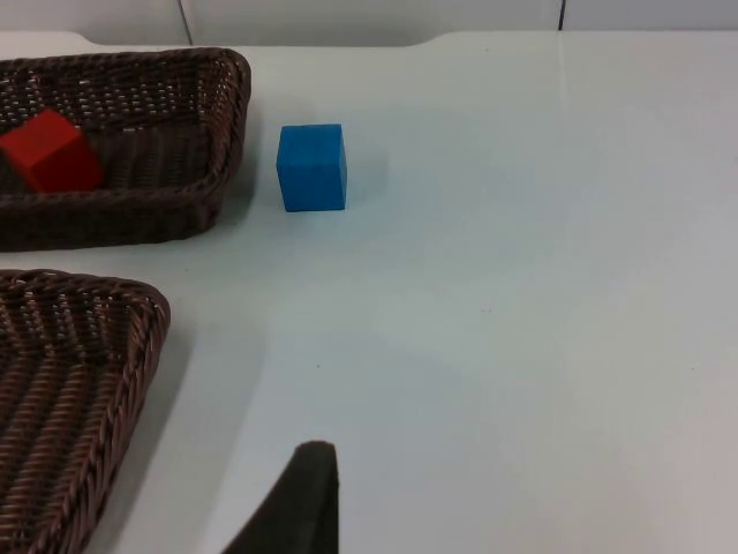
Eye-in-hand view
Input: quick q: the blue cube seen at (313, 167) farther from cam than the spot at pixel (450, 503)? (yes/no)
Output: Yes.
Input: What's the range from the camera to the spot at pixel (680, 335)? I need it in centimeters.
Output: ~47.0 centimeters.
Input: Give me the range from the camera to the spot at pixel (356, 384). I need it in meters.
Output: ~0.461 meters.
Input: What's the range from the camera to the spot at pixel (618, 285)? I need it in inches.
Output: ~19.7 inches.
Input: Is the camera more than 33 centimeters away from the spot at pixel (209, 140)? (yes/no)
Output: Yes.
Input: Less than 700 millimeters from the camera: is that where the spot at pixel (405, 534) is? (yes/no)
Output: Yes.
